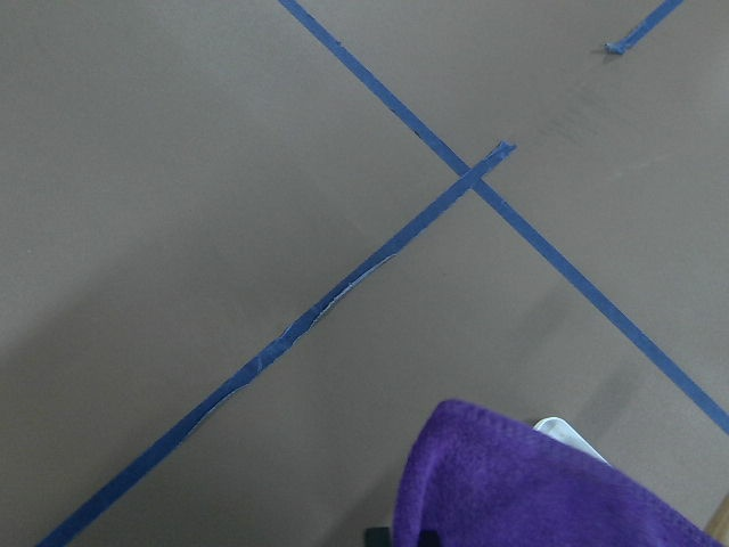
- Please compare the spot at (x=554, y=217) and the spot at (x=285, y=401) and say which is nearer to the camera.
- the spot at (x=285, y=401)
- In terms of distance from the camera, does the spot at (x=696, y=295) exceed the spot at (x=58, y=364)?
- yes
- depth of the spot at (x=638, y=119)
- about 38.3 centimeters
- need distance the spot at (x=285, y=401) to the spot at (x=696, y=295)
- about 27.3 centimeters
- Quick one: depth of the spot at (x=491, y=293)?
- about 33.4 centimeters
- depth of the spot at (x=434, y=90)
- about 37.4 centimeters
